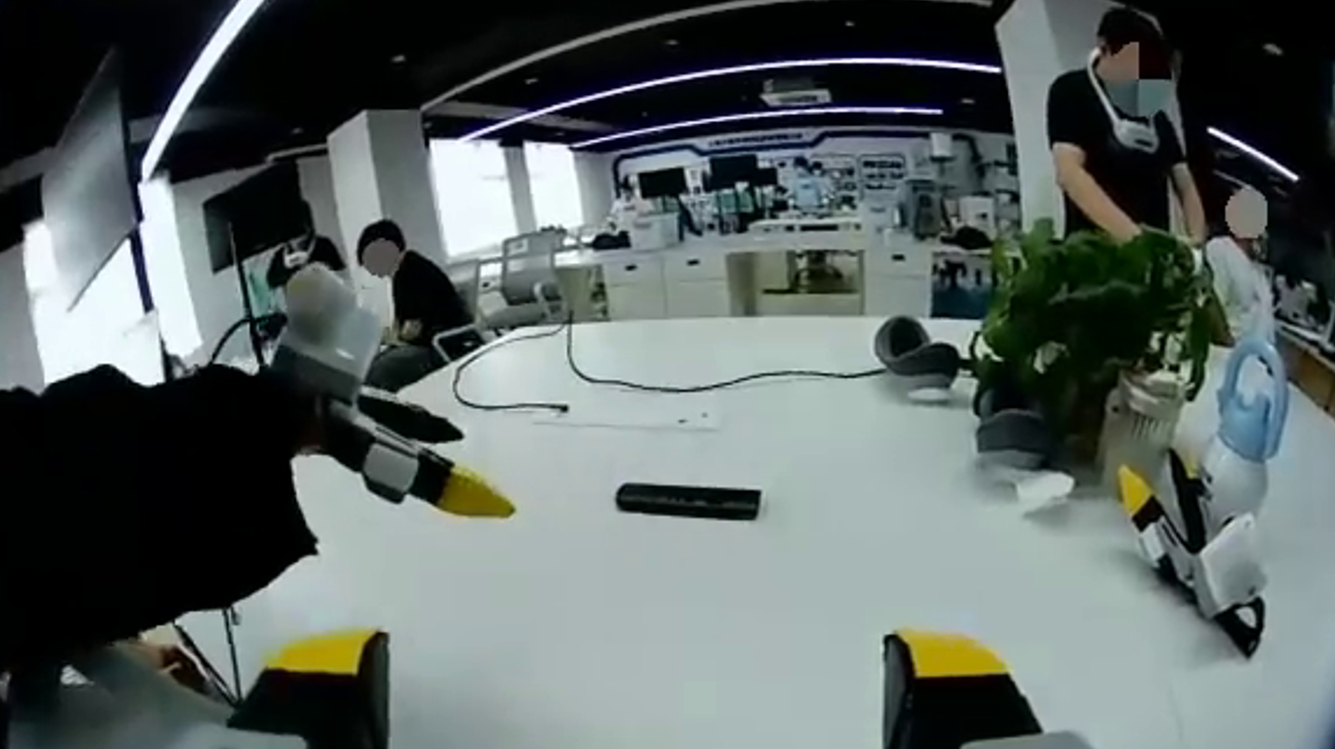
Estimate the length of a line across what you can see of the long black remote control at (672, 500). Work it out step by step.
True size ≈ 14.5 cm
Endpoints: (617, 497), (759, 506)
Size in the image = sqrt((759 - 617)^2 + (506 - 497)^2) = 142 px
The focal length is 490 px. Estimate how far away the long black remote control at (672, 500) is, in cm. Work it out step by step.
Depth = focal length * true size / size in the image = 490 * 14.5 / 142 = 50.0 cm
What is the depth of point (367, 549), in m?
0.49
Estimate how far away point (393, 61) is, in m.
2.83
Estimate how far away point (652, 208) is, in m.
5.38
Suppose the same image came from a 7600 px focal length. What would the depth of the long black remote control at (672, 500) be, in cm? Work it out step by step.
Depth = focal length * true size / size in the image = 7600 * 14.5 / 142 = 776.1 cm
